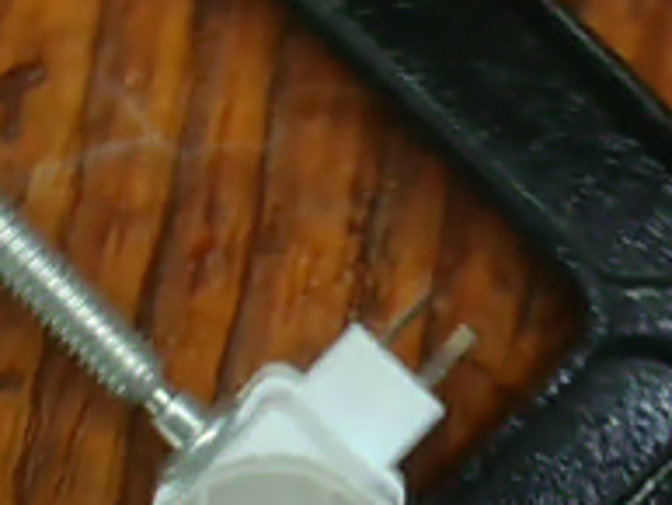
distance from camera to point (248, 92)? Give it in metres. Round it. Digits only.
0.36
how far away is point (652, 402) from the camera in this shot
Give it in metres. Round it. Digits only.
0.35
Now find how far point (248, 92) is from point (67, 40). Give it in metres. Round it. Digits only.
0.04
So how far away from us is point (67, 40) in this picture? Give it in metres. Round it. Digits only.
0.36
